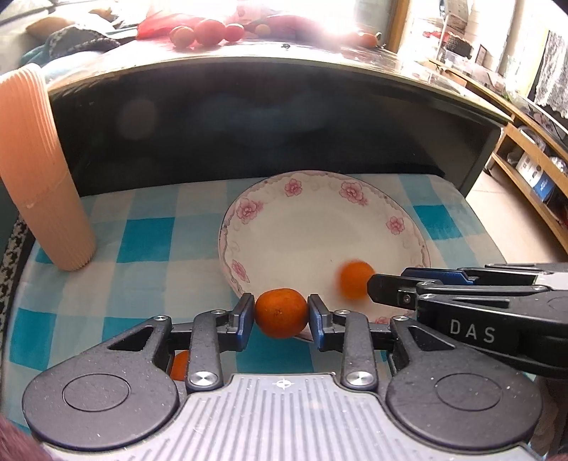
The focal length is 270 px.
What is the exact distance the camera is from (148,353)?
0.233 feet

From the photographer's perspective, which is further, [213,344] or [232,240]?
[232,240]

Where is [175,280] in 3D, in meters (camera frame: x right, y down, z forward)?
(-0.093, 0.036, 0.214)

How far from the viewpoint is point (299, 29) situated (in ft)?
1.098

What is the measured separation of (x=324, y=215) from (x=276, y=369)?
15.7 centimetres

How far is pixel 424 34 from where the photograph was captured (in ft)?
4.478

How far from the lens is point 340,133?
27.8 centimetres

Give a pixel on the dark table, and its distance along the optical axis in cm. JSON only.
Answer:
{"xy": [248, 117], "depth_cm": 24.4}

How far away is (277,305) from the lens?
13.5 cm

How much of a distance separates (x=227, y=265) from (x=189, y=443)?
157 millimetres

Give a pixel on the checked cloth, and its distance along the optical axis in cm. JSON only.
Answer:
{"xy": [141, 241], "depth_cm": 23.5}

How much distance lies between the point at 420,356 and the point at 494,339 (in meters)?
0.032

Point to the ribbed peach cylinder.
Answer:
(38,170)

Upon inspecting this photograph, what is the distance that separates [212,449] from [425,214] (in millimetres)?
334

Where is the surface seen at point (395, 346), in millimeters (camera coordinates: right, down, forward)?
(40, 38, 83)

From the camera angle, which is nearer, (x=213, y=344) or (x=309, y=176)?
(x=213, y=344)

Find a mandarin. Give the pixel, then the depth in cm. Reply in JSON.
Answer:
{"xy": [282, 312], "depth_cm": 13.3}

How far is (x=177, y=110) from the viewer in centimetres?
22.0

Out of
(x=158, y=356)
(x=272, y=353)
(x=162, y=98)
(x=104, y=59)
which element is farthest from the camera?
(x=104, y=59)

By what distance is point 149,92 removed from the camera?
197mm

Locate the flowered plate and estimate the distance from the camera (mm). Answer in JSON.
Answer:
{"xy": [319, 227], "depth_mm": 259}

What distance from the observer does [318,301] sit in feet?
0.439
